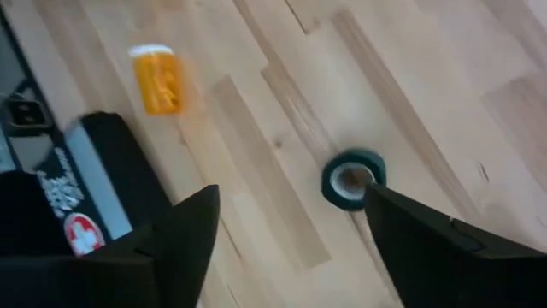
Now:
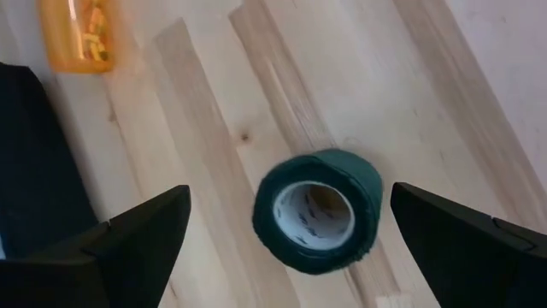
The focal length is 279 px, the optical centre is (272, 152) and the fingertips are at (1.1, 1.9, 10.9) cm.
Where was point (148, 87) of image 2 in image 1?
[207, 120]
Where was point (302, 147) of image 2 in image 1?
[315, 147]
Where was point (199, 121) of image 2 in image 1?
[246, 137]
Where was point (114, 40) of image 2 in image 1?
[181, 91]
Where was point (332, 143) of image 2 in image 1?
[332, 143]
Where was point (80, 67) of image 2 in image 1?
[161, 110]
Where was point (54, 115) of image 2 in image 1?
[138, 144]
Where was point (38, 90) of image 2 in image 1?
[125, 127]
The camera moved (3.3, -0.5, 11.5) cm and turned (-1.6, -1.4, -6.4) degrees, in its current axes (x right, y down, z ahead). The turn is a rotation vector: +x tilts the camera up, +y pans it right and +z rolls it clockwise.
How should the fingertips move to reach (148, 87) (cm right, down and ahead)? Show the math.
Same point in image 1: (207, 120)
Lens distortion: small
Corrected for the turn = (207, 120) rotated by (1.6, 1.4, 6.4) degrees = (218, 106)
Shift in x = 218 - 148 = 70 px
Pixels from centre = 218 - 272 = -54 px
Depth = (focal length * move right - pixels from centre * move ahead) / shift = (279 * 3.3 - (-54) * 11.5) / 70 = (920.7 - (-621)) / 70 = 1541.7 / 70 = 22.0 cm
Right of the camera = (x - centre x) * depth / focal length = (148 - 272) * 22.0 / 279 = -9.8 cm
Down from the camera = (y - centre y) * depth / focal length = (87 - 152) * 22.0 / 279 = -5.1 cm
Offset = (right, down, depth) - fingertips = (-9.8, -5.1, 22.0) - (1.1, 1.9, 10.9) = (-10.9, -7.0, 11.1) cm
If I closed now, would that point be between the fingertips? no
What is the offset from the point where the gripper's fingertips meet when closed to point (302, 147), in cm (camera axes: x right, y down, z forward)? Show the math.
Same point in image 1: (315, 147)
Lens distortion: small
Corrected for the turn = (315, 147) rotated by (1.6, 1.4, 6.4) degrees = (323, 144)
Shift in x = 323 - 302 = 21 px
Pixels from centre = 323 - 272 = 51 px
Depth = (focal length * move right - pixels from centre * move ahead) / shift = (279 * 3.3 - 51 * 11.5) / 21 = (920.7 - 586.5) / 21 = 334.2 / 21 = 15.9 cm
Right of the camera = (x - centre x) * depth / focal length = (302 - 272) * 15.9 / 279 = 1.7 cm
Down from the camera = (y - centre y) * depth / focal length = (147 - 152) * 15.9 / 279 = -0.3 cm
Offset = (right, down, depth) - fingertips = (1.7, -0.3, 15.9) - (1.1, 1.9, 10.9) = (0.6, -2.2, 5.0) cm
If I closed now, would that point be between the fingertips? no
